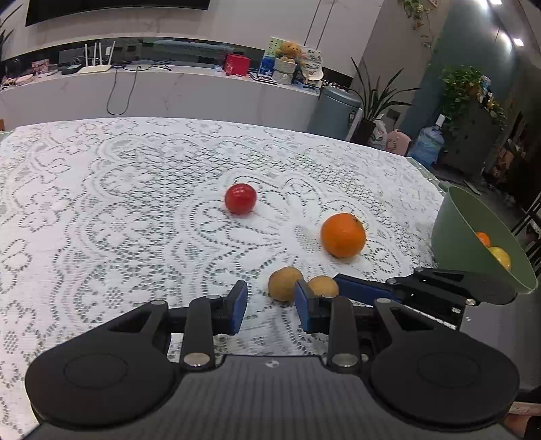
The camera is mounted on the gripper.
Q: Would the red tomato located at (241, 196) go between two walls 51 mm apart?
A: yes
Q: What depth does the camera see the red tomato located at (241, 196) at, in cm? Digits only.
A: 23.4
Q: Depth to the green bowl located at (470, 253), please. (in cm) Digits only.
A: 20.9
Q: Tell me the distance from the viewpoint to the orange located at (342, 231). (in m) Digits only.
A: 0.226
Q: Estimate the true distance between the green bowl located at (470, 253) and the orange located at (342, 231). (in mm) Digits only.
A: 153
